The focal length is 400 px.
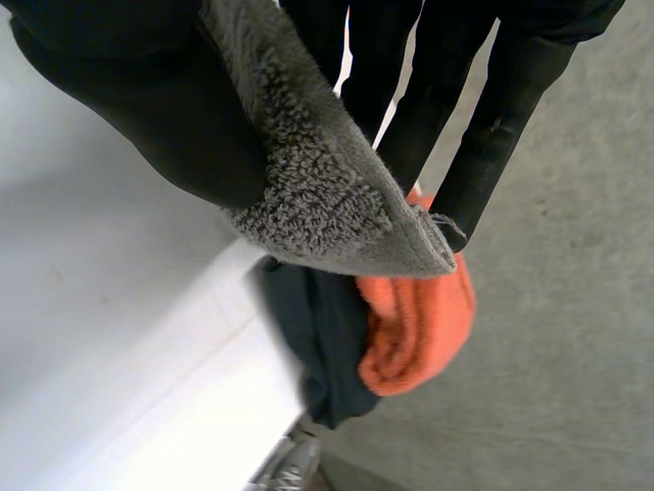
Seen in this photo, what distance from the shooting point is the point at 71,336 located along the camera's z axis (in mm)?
273

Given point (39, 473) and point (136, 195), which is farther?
point (136, 195)

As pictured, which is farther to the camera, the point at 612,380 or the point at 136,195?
the point at 612,380

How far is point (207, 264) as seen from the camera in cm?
36.7

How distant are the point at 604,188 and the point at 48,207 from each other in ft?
2.45

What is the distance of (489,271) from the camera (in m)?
0.81

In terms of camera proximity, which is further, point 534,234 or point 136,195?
point 534,234

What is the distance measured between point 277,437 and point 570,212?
23.68 inches

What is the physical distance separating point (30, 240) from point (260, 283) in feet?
0.67

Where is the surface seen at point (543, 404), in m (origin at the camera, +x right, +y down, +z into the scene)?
(0.479, 0.354, 0.870)

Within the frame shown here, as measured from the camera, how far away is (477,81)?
0.68m

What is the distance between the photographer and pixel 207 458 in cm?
34.6

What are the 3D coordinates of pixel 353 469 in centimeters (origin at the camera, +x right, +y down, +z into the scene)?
(10.0, 77.0, 135.9)

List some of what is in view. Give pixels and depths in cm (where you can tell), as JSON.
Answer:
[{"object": "orange cloth", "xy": [419, 327]}, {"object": "dark cloth", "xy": [318, 339], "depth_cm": 39.2}]

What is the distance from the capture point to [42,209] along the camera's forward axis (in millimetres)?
266

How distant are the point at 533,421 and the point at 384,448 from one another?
0.49 metres

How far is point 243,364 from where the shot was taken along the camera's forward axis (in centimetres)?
38.5

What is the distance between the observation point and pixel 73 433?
0.883 feet
